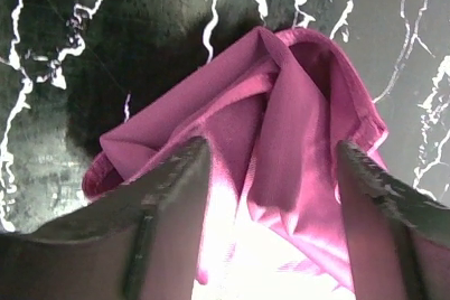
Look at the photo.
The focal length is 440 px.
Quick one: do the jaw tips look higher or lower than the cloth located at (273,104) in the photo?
lower
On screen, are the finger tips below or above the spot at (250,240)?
above
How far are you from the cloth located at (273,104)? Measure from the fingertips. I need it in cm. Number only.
1.6
